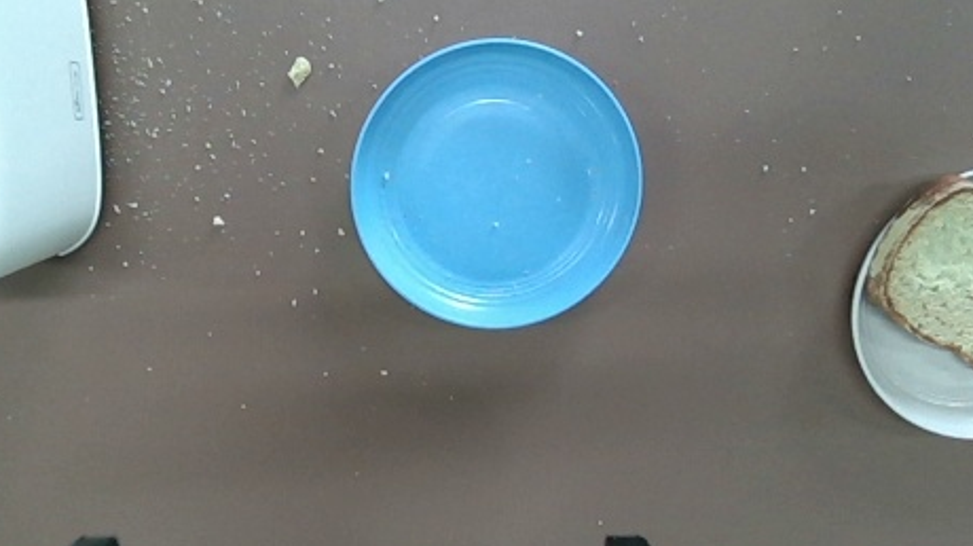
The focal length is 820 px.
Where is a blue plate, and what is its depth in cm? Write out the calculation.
Position in the image: (498, 183)
Edge pixels: (352, 183), (641, 183)
Size in the image = 641 - 352 = 289 px
Actual size ≈ 19.7 cm
Depth = focal length · actual size / size in the image = 820 · 19.7 / 289 = 55.9 cm
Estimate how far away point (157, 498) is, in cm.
63.2
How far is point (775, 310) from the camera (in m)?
0.594
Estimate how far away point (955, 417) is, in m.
0.590
